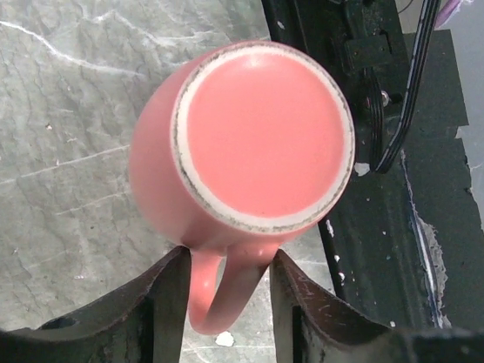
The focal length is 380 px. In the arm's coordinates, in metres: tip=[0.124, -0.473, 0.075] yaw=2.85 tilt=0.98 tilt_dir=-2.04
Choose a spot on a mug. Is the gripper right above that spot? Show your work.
Mug: at (244, 144)
Going straight down, the gripper lands at: (229, 253)
Gap right in the picture ≈ -0.007 m (measured parallel to the ground, though from here the point appears right of the landing spot)
Gap up in the picture ≈ 0.033 m
Picture right, in the arm's axes = (cos(yaw), sin(yaw)) = (cos(2.85), sin(2.85)) = (-0.958, 0.287)
Picture up, in the arm's axes = (-sin(yaw), cos(yaw)) = (-0.287, -0.958)
Move = gap right × picture right + gap up × picture up = -0.007 × (-0.958, 0.287) + 0.033 × (-0.287, -0.958) = (-0.003, -0.034) m
Goal = tip + move = (0.124, -0.473) + (-0.003, -0.034) = (0.121, -0.507) m
Length of the move = √((-0.003)² + (-0.034)²) = 0.034 m
Lined up (within 0.02 m)? 0.034 ≥ 0.02, so no
